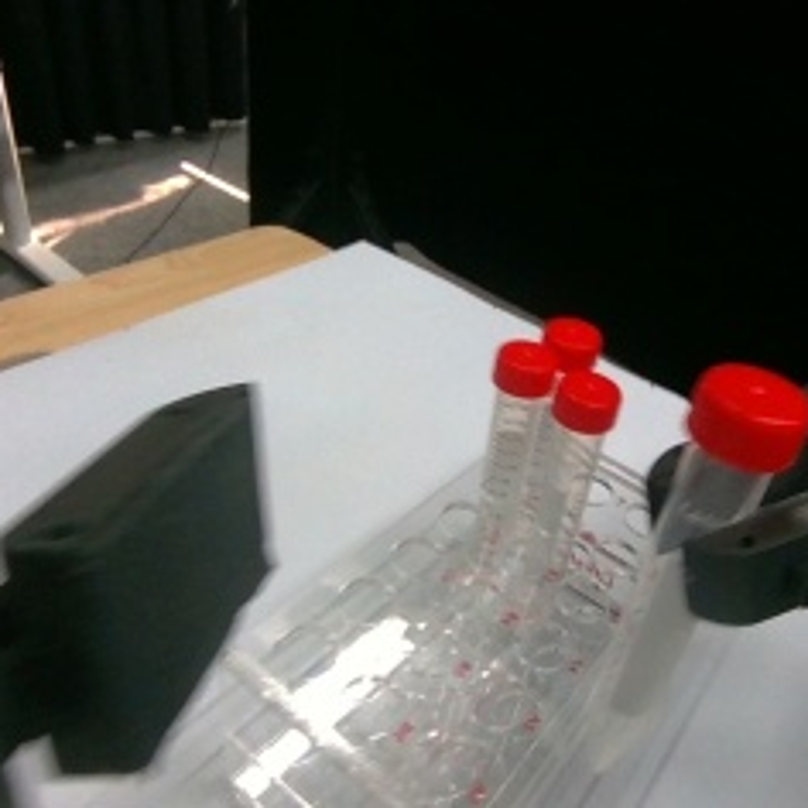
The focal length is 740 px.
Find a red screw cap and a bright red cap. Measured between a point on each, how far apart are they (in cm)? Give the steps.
Red screw cap: at (525, 364), depth ≈ 23.6 cm
Bright red cap: at (751, 412), depth ≈ 13.0 cm
Offset in the image plane ≈ 3.8 cm
Depth offset = 23.6 − 13.0 = 10.6 cm
Distance = √(offset in the image plane² + depth offset²) = √(3.8² + 10.6²) = 11.3 cm
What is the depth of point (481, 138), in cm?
128.1
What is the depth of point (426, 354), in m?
0.462
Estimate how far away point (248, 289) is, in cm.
48.7
